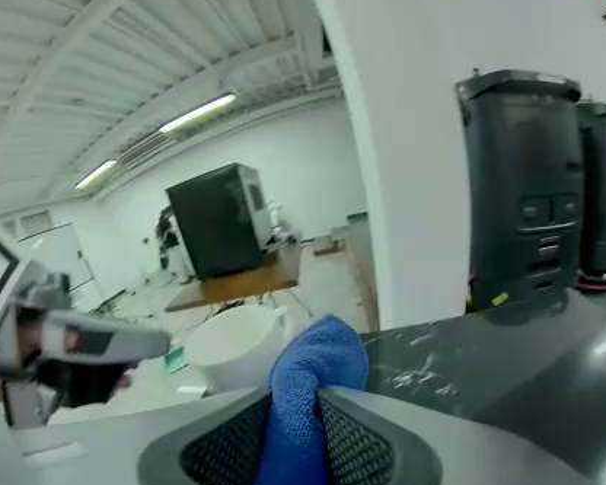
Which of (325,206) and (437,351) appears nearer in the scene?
(437,351)

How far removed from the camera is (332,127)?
12.716ft

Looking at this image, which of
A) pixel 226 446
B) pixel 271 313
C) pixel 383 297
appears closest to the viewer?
pixel 226 446

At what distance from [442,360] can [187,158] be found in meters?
4.874

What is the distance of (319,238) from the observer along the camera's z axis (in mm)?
4159

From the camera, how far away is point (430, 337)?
8.21 inches

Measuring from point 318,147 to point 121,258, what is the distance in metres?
5.134

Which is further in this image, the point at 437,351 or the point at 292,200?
the point at 292,200

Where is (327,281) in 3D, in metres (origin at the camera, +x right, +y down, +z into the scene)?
(0.281, 0.452, 2.508)

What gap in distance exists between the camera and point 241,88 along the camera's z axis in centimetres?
302.2

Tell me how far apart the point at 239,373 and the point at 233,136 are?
4500 millimetres

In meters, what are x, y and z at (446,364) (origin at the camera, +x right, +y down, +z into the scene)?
(0.139, 0.111, 0.167)

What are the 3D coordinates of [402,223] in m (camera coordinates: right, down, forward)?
(0.253, -0.053, 0.538)

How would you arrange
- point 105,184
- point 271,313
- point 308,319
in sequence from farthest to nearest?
point 105,184, point 308,319, point 271,313

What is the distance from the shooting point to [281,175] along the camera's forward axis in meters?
4.082

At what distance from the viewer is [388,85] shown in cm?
46.1

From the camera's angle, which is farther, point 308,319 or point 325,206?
point 325,206

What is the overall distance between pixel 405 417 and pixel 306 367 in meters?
0.053

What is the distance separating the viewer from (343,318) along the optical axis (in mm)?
1768

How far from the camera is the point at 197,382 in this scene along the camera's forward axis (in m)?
1.414

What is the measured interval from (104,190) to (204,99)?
3177mm

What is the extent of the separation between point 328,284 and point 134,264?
15.795 feet

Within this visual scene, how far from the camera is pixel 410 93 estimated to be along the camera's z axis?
18.09 inches
